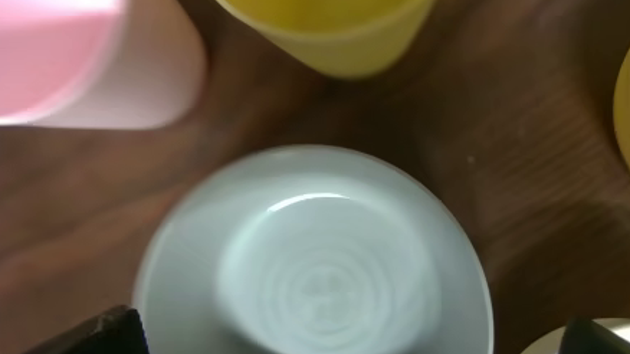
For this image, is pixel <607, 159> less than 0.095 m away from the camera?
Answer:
nope
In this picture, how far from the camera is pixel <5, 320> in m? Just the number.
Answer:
0.225
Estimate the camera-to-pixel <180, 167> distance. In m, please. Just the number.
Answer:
0.214
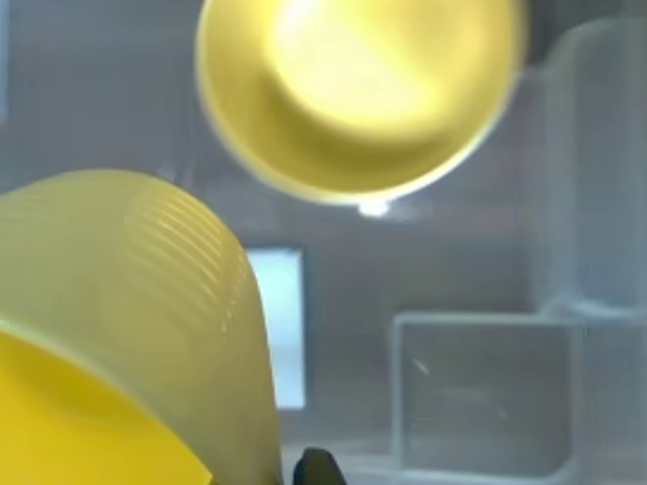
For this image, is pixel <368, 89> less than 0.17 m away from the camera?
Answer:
nope
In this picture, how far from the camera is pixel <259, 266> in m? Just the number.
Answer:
0.359
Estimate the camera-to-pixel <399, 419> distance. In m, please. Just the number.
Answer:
0.343
